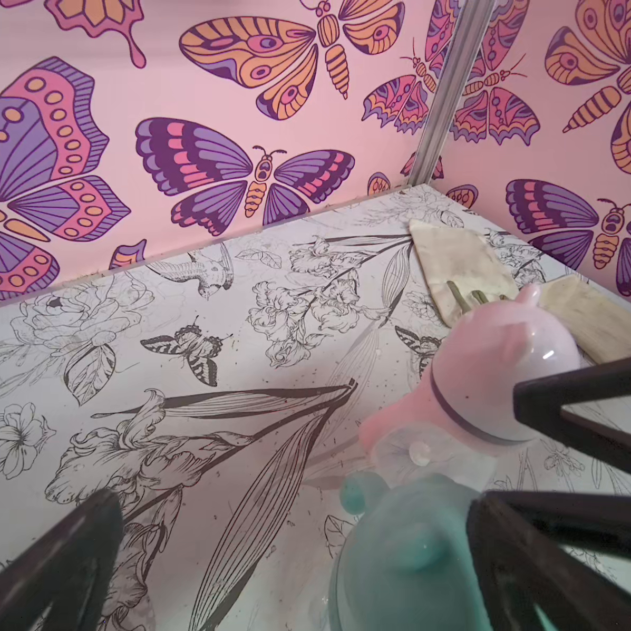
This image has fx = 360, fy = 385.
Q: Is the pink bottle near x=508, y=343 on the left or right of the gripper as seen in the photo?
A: Right.
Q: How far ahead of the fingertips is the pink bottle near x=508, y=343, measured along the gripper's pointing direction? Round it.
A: 0.09 m.
